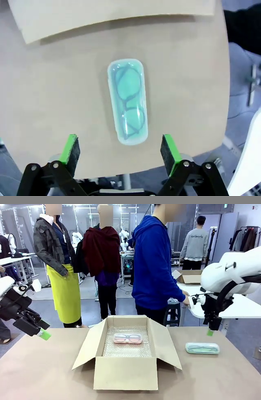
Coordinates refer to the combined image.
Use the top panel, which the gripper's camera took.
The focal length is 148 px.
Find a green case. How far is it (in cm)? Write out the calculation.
Location: (127, 107)
Edge pixels: (124, 58), (130, 145)
Apparent size = sqrt((130 - 124)^2 + (145 - 58)^2) = 87 px
True size: about 16.4 cm
Distance from the camera = focal length * true size / apparent size = 148 * 16.4 / 87 = 27.9 cm
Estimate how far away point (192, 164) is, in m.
0.093
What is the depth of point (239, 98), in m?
1.234
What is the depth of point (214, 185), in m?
0.071
